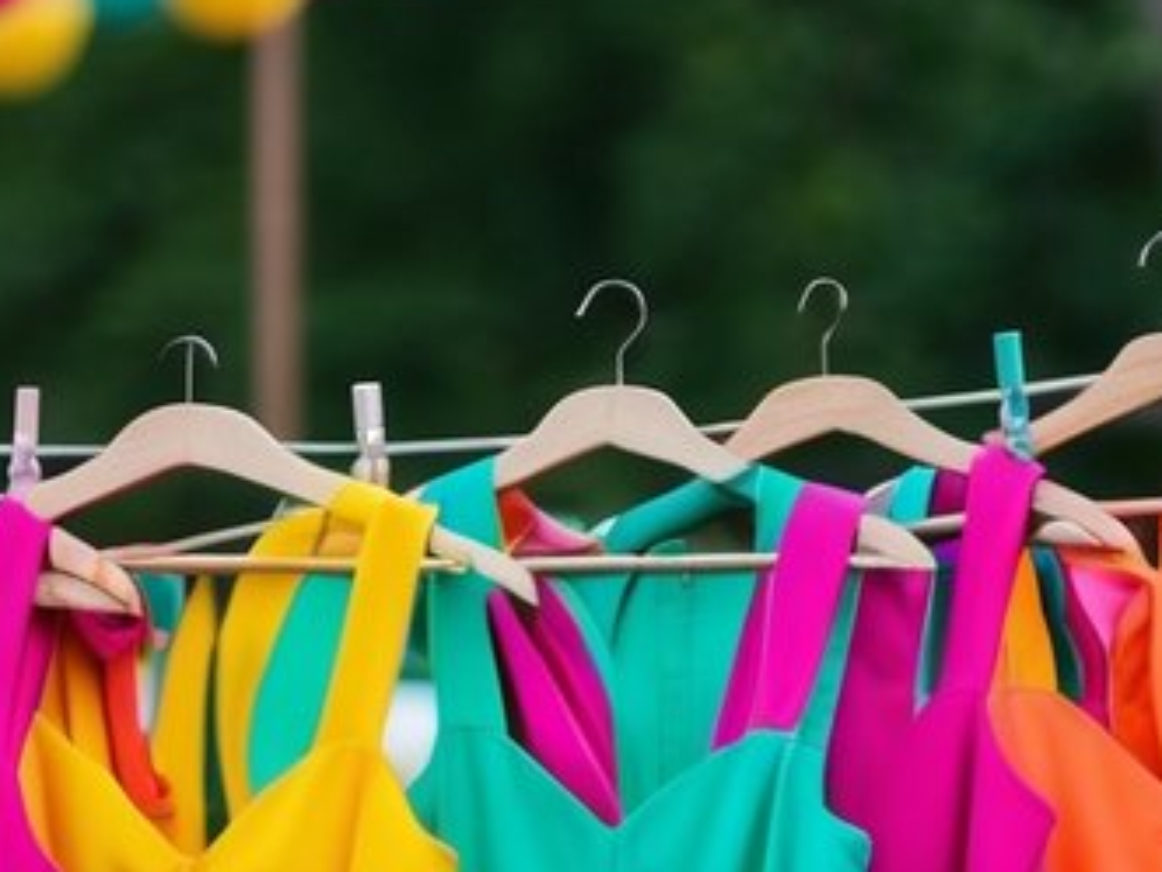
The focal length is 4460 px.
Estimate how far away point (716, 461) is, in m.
2.473
